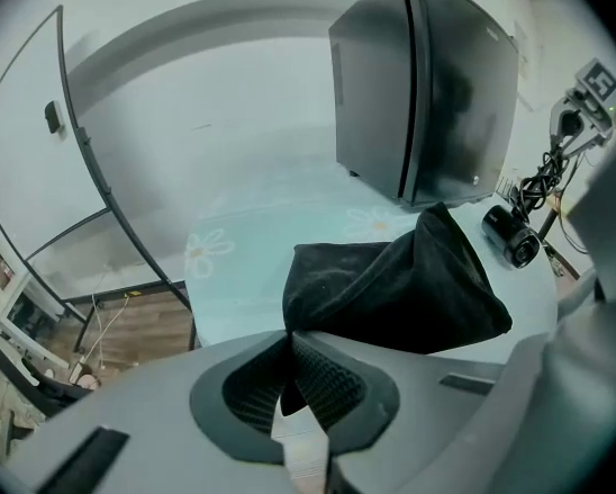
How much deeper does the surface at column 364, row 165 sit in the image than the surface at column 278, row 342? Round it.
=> 34 centimetres
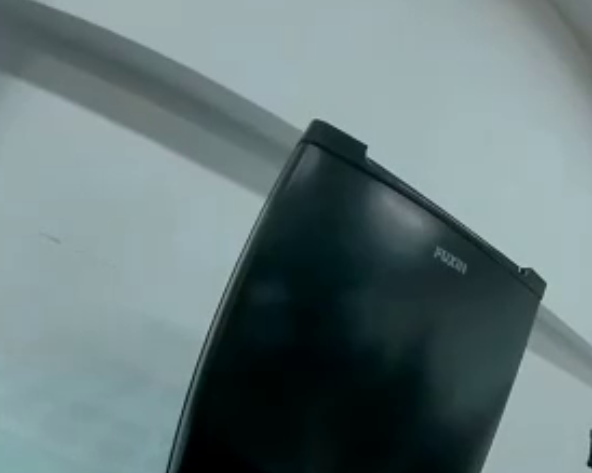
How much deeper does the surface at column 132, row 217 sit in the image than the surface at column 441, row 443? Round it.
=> 61 centimetres
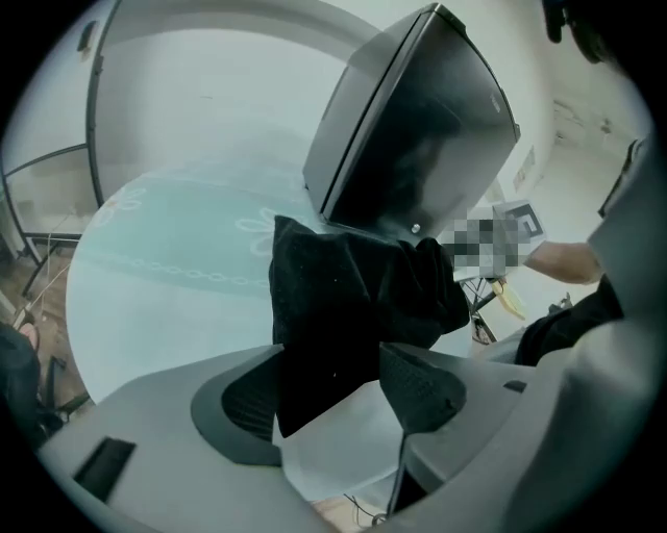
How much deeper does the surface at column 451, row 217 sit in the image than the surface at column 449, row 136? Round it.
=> 16 centimetres
